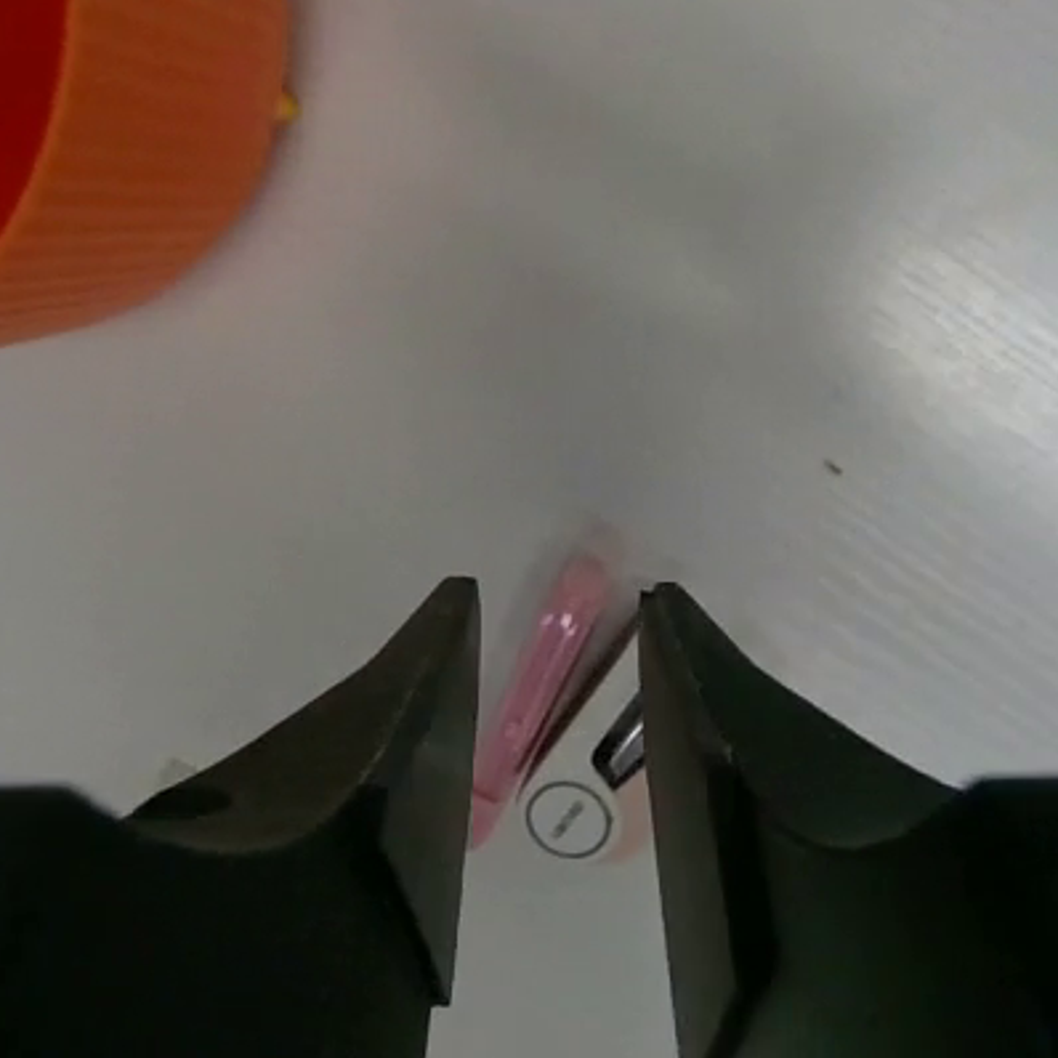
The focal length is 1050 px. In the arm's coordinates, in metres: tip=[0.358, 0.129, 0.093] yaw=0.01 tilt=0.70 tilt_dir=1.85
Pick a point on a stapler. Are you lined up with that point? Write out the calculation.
Stapler: at (564, 641)
Going straight down, the gripper lands at: (662, 448)
Error right in the picture ≈ -0.022 m
Error up in the picture ≈ -0.046 m
Picture right, in the arm's axes = (cos(yaw), sin(yaw)) = (cos(0.01), sin(0.01)) = (1.000, 0.010)
Picture up, in the arm's axes = (-sin(yaw), cos(yaw)) = (-0.010, 1.000)
Move = error right × picture right + error up × picture up = -0.022 × (1.000, 0.010) + (-0.046) × (-0.010, 1.000) = (-0.022, -0.046) m
Goal = tip + move = (0.358, 0.129) + (-0.022, -0.046) = (0.336, 0.083) m
Length of the move = √((-0.022)² + (-0.046)²) = 0.051 m
Lined up (within 0.02 m)? 0.051 ≥ 0.02, so no
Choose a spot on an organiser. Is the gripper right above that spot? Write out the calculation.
Organiser: at (160, 89)
Going straight down, the gripper lands at: (662, 448)
Error right in the picture ≈ -0.083 m
Error up in the picture ≈ 0.079 m
Picture right, in the arm's axes = (cos(yaw), sin(yaw)) = (cos(0.01), sin(0.01)) = (1.000, 0.010)
Picture up, in the arm's axes = (-sin(yaw), cos(yaw)) = (-0.010, 1.000)
Move = error right × picture right + error up × picture up = -0.083 × (1.000, 0.010) + 0.079 × (-0.010, 1.000) = (-0.084, 0.078) m
Goal = tip + move = (0.358, 0.129) + (-0.084, 0.078) = (0.274, 0.207) m
Length of the move = √((-0.084)² + 0.078²) = 0.115 m
Lined up (within 0.02 m)? 0.115 ≥ 0.02, so no
